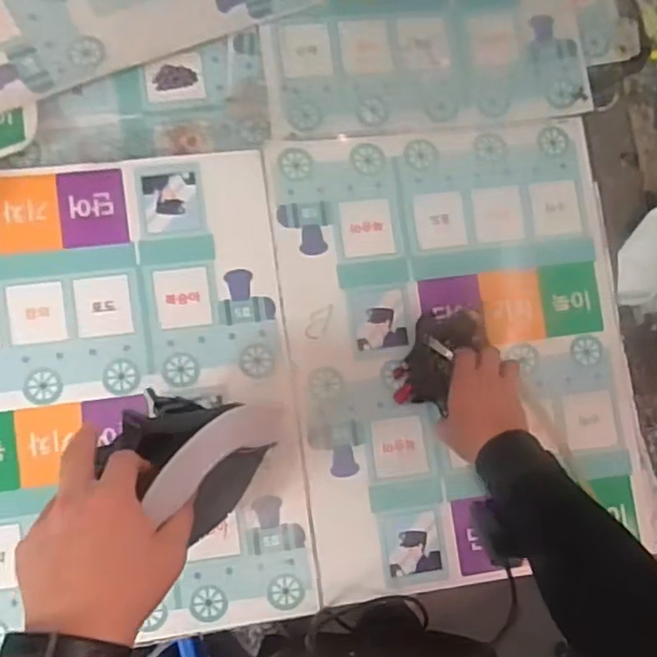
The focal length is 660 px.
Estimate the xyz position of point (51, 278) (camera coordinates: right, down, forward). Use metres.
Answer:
(-0.305, -0.048, 0.792)

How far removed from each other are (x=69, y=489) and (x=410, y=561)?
0.408m

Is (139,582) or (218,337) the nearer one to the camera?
(139,582)

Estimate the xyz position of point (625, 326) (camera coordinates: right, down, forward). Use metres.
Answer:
(0.369, 0.002, 0.800)

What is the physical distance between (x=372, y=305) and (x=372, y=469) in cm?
19.2

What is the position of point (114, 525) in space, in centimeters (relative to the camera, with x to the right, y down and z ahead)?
(-13.5, 12.8, 42.1)

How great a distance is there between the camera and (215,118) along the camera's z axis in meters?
0.844

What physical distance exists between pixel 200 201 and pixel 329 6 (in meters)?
0.292

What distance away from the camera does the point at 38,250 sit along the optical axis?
0.800m

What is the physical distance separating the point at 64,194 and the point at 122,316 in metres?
0.153

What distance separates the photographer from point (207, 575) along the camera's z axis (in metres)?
0.713

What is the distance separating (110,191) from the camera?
0.813m

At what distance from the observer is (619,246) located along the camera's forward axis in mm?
795

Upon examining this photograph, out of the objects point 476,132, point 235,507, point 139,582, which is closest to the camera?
point 139,582

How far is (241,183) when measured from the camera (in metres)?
0.813

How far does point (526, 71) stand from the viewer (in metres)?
0.847

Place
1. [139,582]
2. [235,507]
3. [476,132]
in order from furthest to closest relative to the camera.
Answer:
[476,132]
[235,507]
[139,582]

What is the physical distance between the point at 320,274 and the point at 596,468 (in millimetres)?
395

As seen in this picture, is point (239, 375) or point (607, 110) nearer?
point (239, 375)

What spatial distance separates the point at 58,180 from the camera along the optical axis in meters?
0.814

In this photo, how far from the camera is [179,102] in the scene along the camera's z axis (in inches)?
33.58

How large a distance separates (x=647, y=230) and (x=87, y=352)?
2.141 feet
